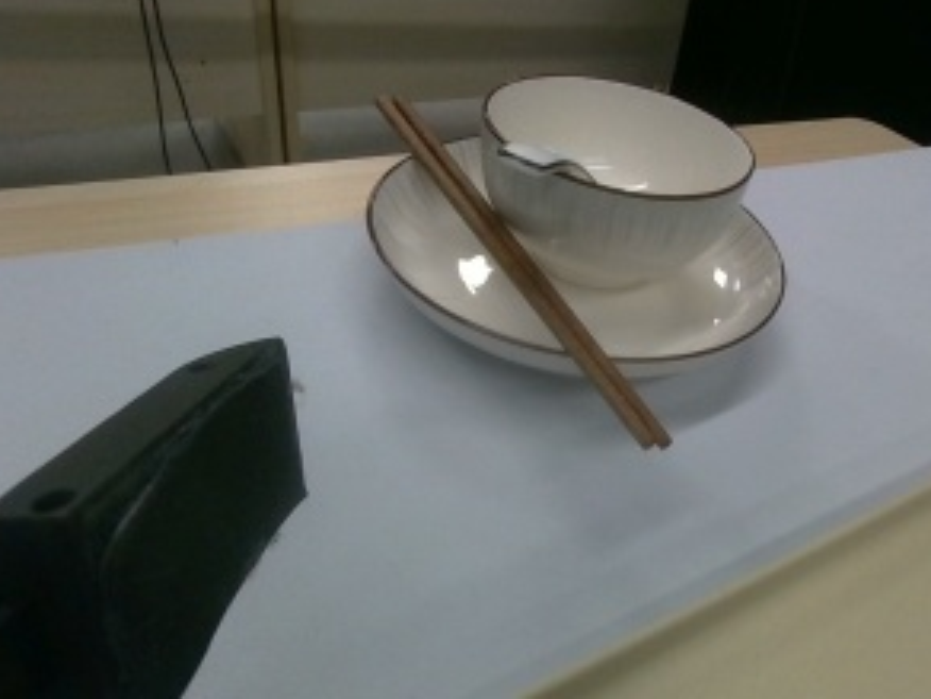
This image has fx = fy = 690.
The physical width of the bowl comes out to 107 mm.
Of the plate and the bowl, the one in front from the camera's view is the bowl.
